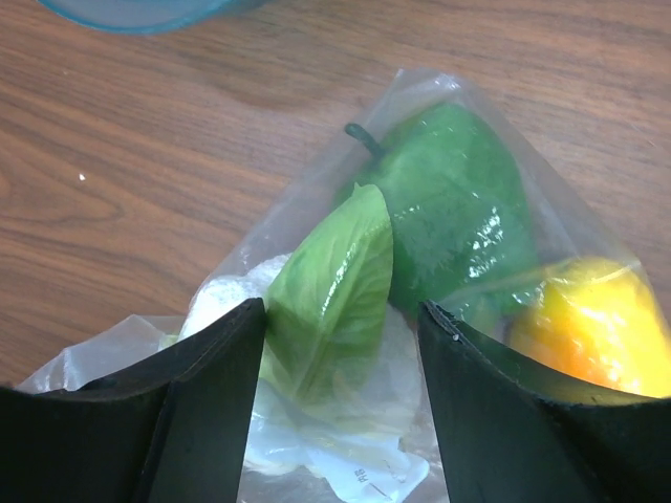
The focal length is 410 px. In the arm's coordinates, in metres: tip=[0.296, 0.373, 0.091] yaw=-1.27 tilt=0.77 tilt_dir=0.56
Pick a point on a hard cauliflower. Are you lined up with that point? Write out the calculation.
Hard cauliflower: pixel (225, 299)
Going straight down, the gripper lands at: (340, 307)
Gap right in the picture ≈ -0.045 m
Gap up in the picture ≈ 0.001 m
Picture right, in the arm's axes = (cos(yaw), sin(yaw)) = (cos(-1.27), sin(-1.27)) = (0.296, -0.955)
Picture up, in the arm's axes = (-sin(yaw), cos(yaw)) = (0.955, 0.296)
Move = gap right × picture right + gap up × picture up = -0.045 × (0.296, -0.955) + 0.001 × (0.955, 0.296) = (-0.012, 0.043) m
Target = tip + move = (0.296, 0.373) + (-0.012, 0.043) = (0.284, 0.416) m
Distance to move = √((-0.012)² + 0.043²) = 0.045 m
Lined up (within 0.02 m)? 0.045 ≥ 0.02, so no
